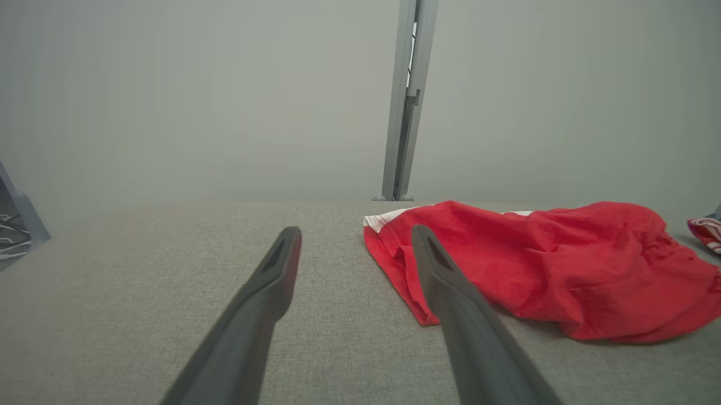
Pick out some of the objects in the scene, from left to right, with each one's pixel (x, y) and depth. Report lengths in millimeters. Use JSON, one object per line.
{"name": "grey metal post", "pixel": [390, 169], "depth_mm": 693}
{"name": "grey metal post", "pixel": [422, 59], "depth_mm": 576}
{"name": "red cloth", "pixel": [599, 270], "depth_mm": 203}

